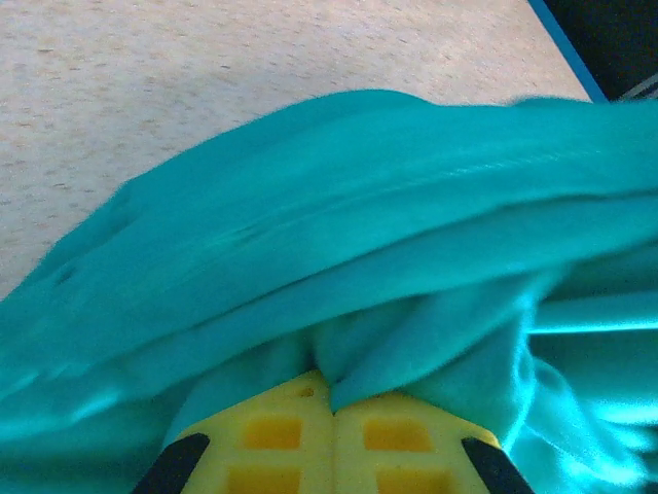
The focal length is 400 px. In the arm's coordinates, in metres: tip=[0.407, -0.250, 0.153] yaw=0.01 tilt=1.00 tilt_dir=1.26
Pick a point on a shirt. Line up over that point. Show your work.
Shirt: at (360, 206)
Going straight down, the gripper lands at: (334, 393)
Error right in the image ≈ -0.006 m (as if seen from straight overhead; perspective puts the point's pixel right of the landing spot)
Error up in the image ≈ 0.035 m
Image right, in the arm's axes = (cos(yaw), sin(yaw)) = (cos(0.01), sin(0.01)) = (1.000, 0.010)
Image up, in the arm's axes = (-sin(yaw), cos(yaw)) = (-0.010, 1.000)
Move = error right × image right + error up × image up = -0.006 × (1.000, 0.010) + 0.035 × (-0.010, 1.000) = (-0.006, 0.035) m
New position = tip + move = (0.407, -0.250) + (-0.006, 0.035) = (0.401, -0.215) m
Distance to move = √((-0.006)² + 0.035²) = 0.036 m
Lined up already (within 0.02 m)? 0.036 ≥ 0.02, so no
